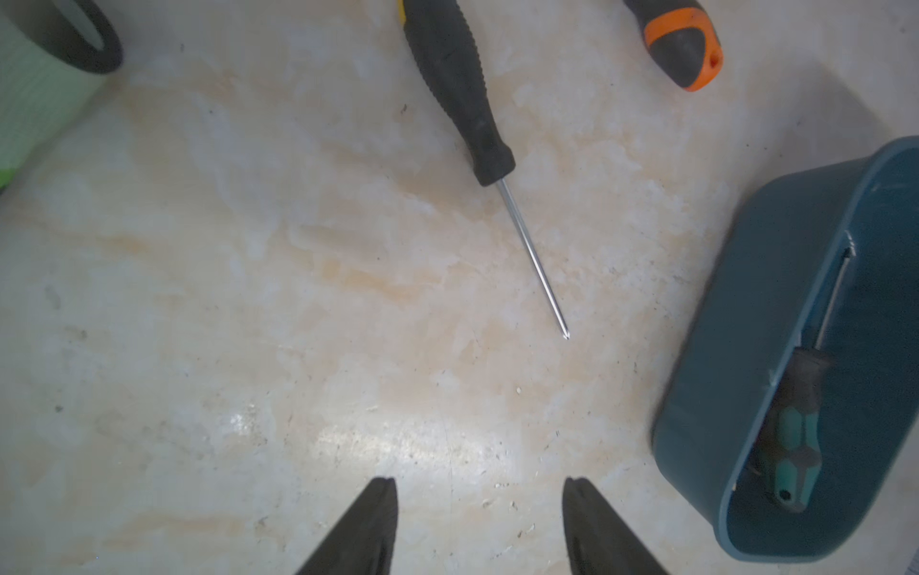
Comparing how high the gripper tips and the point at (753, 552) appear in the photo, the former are higher.
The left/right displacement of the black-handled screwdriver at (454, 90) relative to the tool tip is 0.7 centimeters to the left.
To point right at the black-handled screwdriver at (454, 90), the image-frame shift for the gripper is up.
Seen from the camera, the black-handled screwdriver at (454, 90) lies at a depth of 14.3 centimeters.
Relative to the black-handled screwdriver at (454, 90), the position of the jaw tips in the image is lower.
